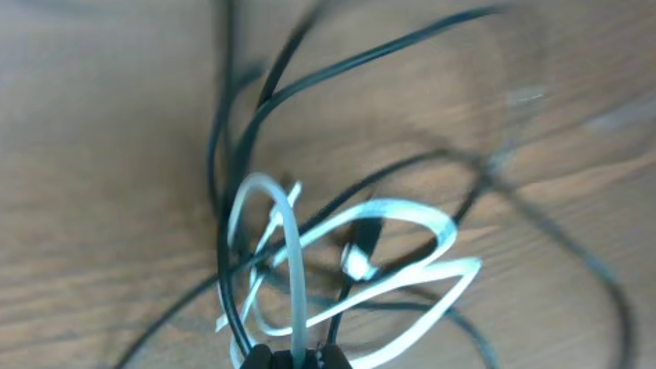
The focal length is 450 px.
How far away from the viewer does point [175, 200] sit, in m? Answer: It's 0.268 meters away.
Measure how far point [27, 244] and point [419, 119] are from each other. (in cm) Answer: Roughly 25.7 centimeters in a straight line.
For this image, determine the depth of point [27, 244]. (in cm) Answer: Somewhere near 24.5 centimeters.
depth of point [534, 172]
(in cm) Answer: About 31.7 centimeters from the camera.
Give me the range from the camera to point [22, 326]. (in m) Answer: The camera is 0.231 meters from point [22, 326].
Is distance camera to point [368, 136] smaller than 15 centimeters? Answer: no
